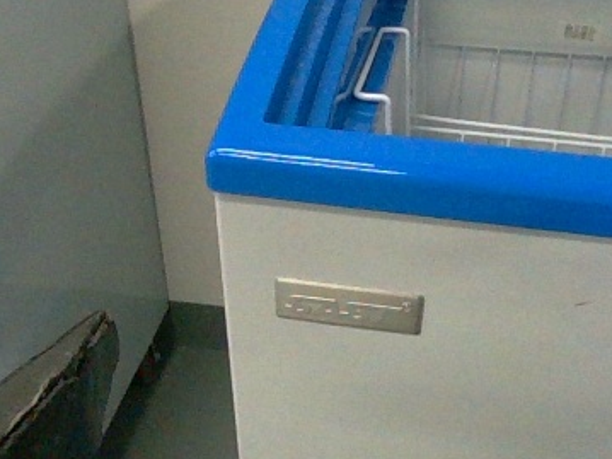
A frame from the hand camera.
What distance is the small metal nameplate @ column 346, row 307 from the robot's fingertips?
roughly 235 millimeters
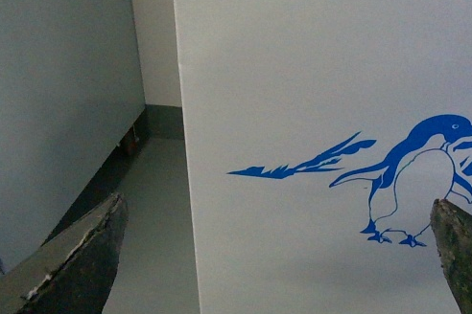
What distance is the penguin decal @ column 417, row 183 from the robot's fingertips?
roughly 236 millimeters
